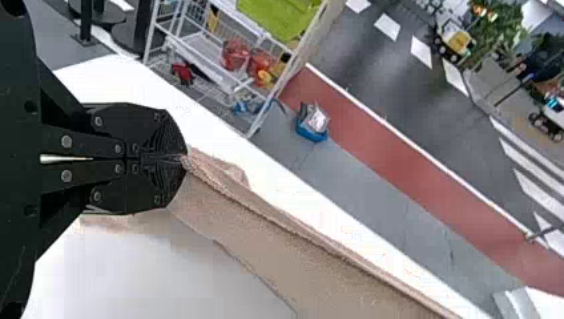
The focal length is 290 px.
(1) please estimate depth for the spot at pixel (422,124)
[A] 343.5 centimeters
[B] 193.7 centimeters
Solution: A
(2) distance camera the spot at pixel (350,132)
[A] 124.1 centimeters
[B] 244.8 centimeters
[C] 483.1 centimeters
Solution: B
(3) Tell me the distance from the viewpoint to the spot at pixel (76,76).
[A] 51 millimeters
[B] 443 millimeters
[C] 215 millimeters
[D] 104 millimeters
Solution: B
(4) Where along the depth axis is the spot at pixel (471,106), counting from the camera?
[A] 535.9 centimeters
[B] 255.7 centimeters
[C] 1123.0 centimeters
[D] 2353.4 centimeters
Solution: A
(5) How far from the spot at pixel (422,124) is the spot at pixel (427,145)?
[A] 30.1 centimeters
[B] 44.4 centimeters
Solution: B
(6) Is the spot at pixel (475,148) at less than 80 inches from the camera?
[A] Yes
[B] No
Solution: B
